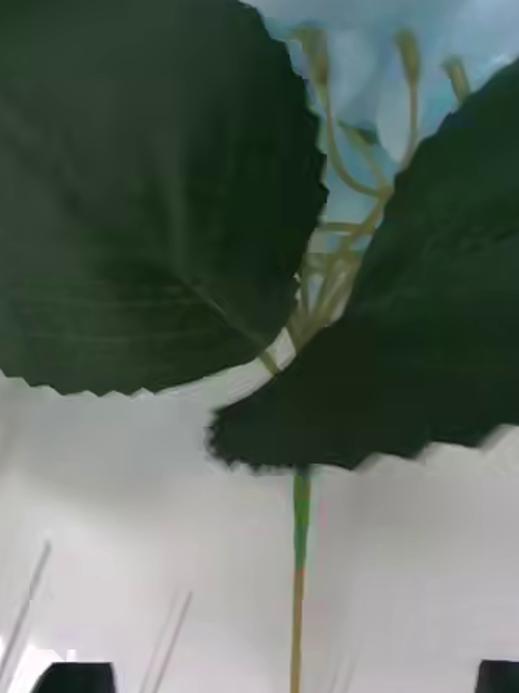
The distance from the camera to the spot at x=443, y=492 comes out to 20.5 cm.
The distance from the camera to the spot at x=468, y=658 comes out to 19.6 cm.
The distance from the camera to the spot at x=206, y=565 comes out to 20.6 cm.
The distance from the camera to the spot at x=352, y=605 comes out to 20.1 cm.
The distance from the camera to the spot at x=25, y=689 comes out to 20.3 cm.
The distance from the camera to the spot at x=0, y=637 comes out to 20.6 cm.
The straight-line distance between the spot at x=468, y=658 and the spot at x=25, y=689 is 15.0 cm.
